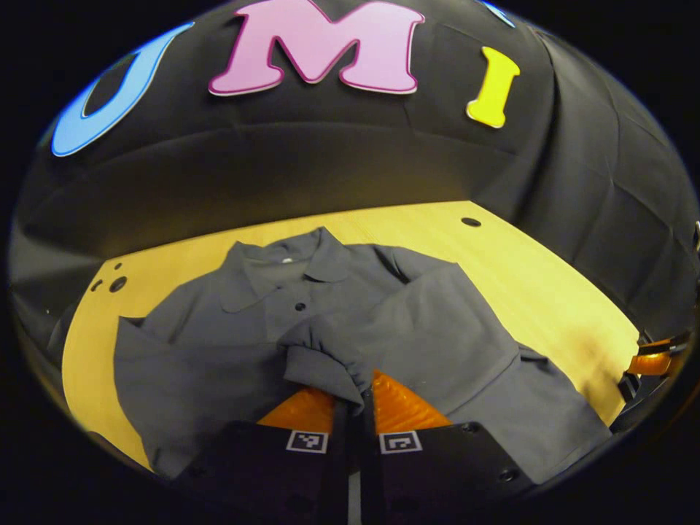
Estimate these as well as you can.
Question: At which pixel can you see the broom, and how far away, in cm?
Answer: not in the image

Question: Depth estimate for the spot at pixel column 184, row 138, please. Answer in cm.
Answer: 26.0

